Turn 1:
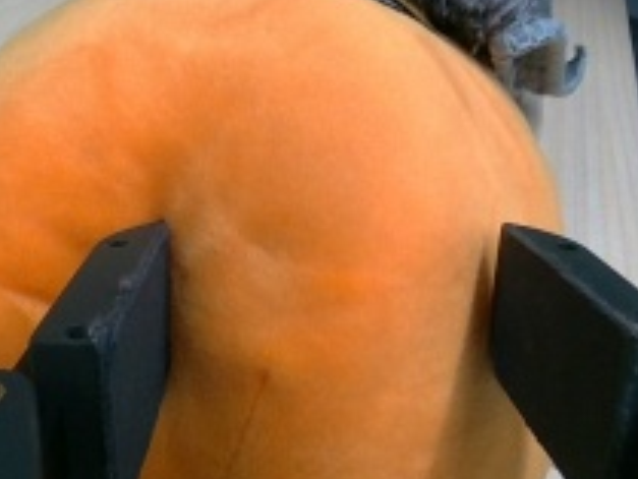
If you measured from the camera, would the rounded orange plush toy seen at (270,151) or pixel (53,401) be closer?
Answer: Pixel (53,401)
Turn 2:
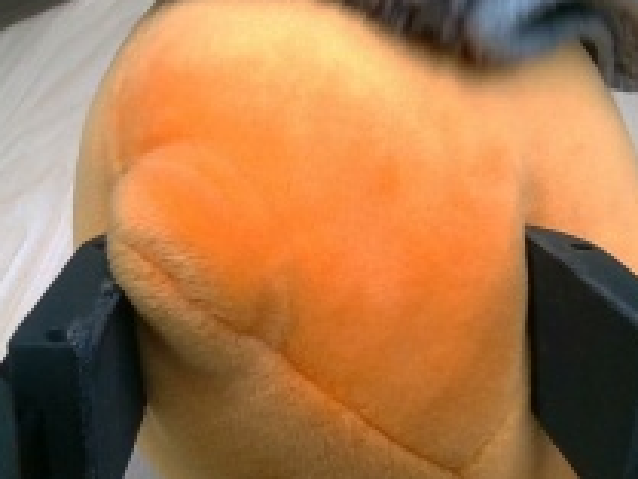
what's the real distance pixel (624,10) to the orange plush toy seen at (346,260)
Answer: 6.3 cm
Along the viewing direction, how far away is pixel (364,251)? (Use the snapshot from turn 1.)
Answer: 8.6 cm
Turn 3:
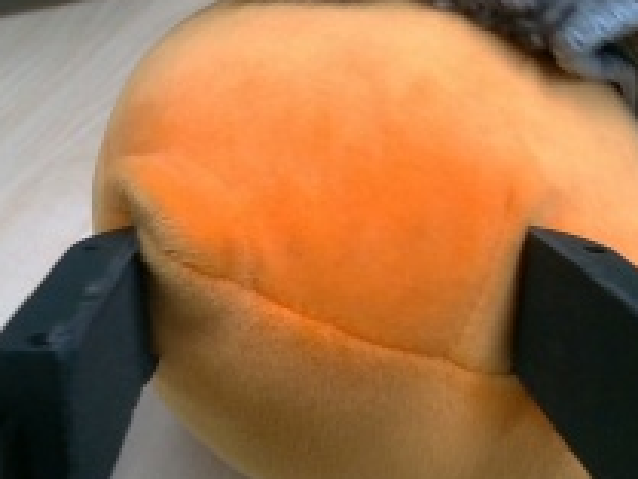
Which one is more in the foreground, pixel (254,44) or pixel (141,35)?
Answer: Pixel (254,44)
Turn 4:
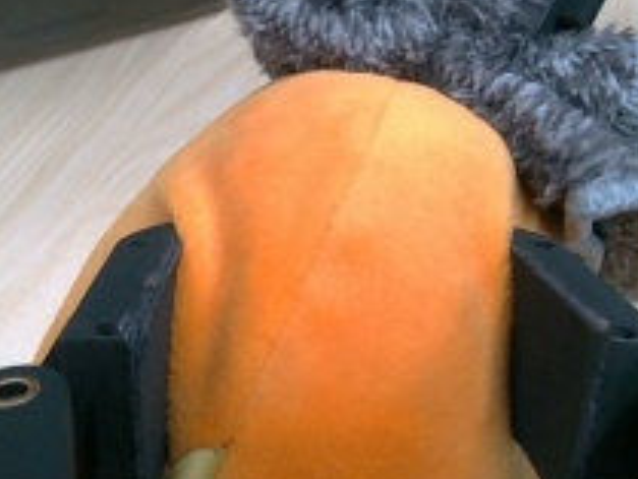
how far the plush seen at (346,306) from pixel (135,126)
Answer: 22.8 cm
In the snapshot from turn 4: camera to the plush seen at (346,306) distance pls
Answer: 8.0 cm
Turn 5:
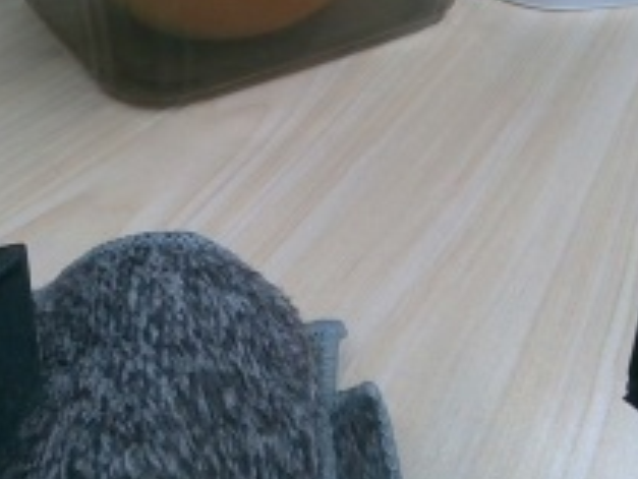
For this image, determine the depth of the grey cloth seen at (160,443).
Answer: 12.4 cm
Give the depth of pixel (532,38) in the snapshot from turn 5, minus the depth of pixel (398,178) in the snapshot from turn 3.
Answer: 25.9 cm
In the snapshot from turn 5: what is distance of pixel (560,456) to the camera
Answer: 18.4 cm
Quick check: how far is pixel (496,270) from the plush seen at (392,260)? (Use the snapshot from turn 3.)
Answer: 1.4 cm
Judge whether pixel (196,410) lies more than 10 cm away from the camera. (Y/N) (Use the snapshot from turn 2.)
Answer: N
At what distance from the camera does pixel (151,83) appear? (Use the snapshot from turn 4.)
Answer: 30.1 cm
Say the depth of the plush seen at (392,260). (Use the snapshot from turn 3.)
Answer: 8.9 cm
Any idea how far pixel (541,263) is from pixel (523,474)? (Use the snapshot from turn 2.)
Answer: 2.8 cm
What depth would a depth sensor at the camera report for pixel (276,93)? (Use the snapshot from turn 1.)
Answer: 9.1 cm
